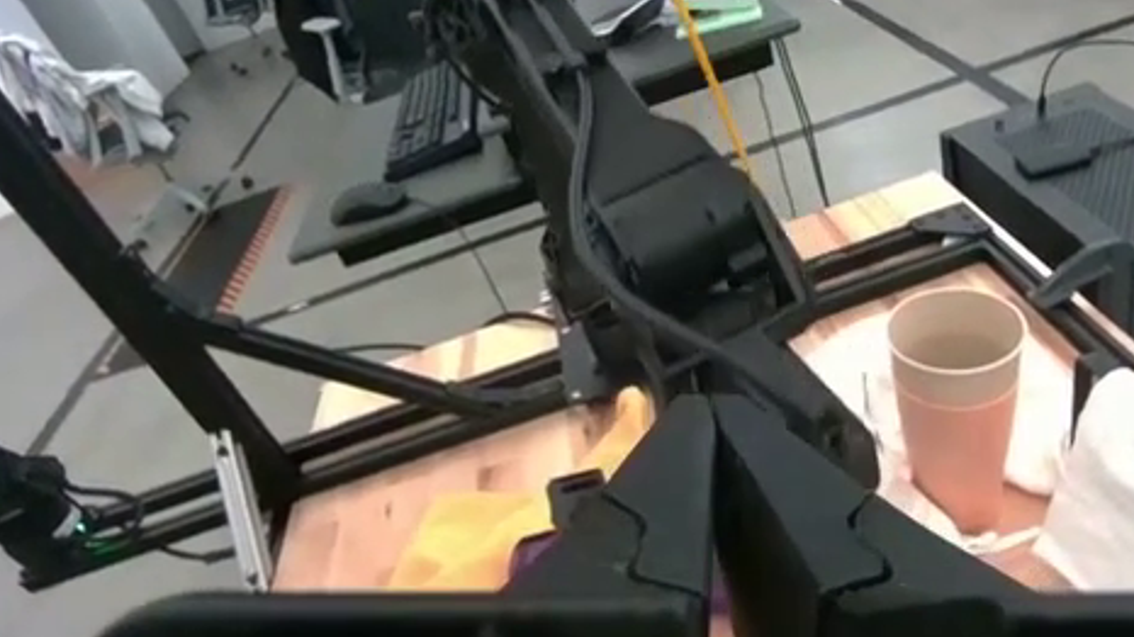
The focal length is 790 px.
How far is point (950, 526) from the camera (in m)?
0.518
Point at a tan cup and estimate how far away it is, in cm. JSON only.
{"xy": [955, 329], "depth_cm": 51.7}
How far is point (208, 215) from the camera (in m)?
4.076
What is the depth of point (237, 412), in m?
0.728
